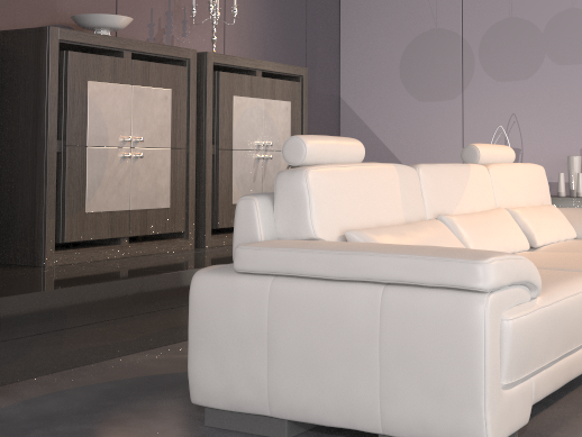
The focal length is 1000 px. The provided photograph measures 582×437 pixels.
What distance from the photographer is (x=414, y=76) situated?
715 cm

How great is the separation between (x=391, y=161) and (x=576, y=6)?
1.73m

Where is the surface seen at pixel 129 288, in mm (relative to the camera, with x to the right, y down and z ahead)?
(-642, 273, 4061)

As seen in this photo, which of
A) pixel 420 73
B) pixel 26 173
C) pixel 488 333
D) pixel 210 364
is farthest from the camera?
pixel 420 73

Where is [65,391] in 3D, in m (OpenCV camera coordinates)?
(-0.75, 0.57, 3.44)

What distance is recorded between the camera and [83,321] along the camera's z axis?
3852mm

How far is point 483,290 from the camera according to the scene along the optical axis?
2.49 metres

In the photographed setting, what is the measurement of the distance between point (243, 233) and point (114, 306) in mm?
1108

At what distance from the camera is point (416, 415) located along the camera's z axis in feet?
8.50

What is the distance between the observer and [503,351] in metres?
2.57

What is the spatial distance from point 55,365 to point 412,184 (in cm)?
146

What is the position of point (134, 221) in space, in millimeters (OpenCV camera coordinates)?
(-770, 12, 4964)

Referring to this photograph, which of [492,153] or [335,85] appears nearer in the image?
[492,153]

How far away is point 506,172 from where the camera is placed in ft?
14.8

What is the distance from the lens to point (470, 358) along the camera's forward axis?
250cm

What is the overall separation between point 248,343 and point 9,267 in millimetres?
1977

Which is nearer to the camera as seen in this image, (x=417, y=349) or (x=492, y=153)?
(x=417, y=349)

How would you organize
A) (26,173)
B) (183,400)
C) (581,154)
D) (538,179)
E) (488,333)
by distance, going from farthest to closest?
1. (581,154)
2. (538,179)
3. (26,173)
4. (183,400)
5. (488,333)

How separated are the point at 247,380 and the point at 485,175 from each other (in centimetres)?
183

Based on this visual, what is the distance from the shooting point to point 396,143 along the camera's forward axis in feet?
23.8

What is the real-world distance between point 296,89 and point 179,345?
2385 mm

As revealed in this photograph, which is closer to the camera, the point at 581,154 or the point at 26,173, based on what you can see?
the point at 26,173

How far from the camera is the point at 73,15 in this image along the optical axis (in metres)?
5.10
